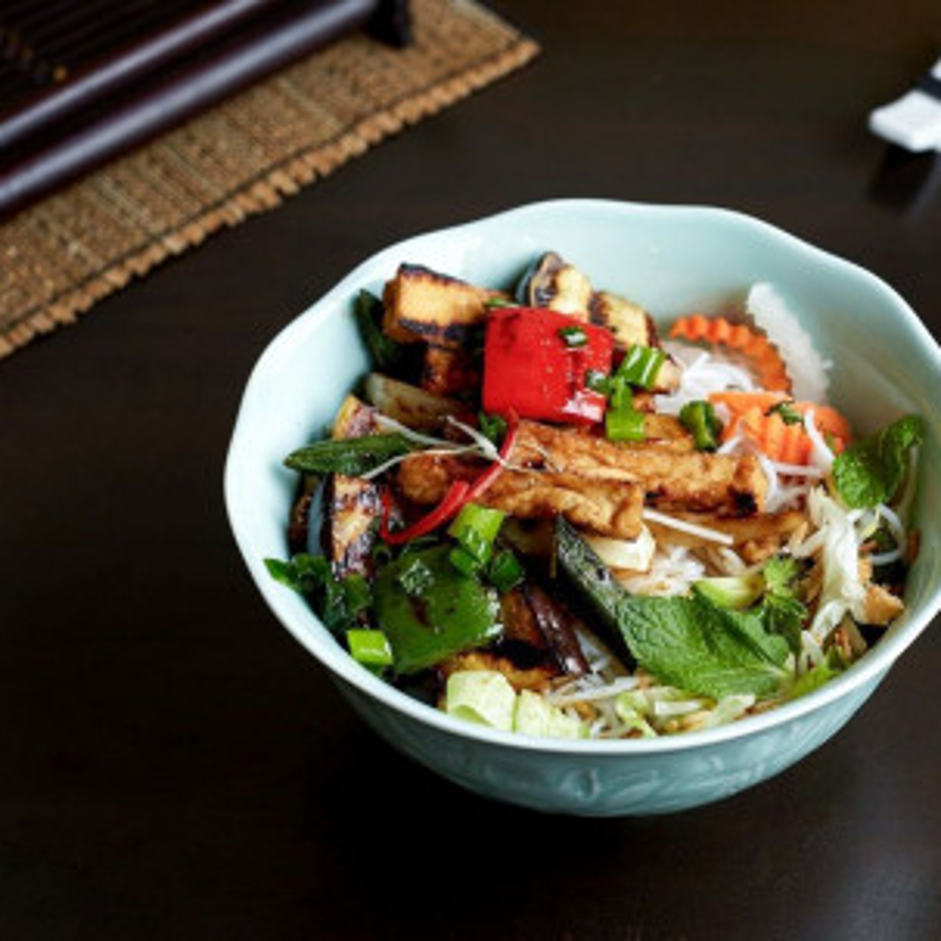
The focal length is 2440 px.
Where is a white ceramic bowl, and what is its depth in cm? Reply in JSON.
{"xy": [666, 290], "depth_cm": 62.0}
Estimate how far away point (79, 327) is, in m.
0.688
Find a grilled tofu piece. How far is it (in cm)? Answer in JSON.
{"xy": [653, 470], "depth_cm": 56.8}
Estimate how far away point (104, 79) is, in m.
0.693
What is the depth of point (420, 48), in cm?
75.8
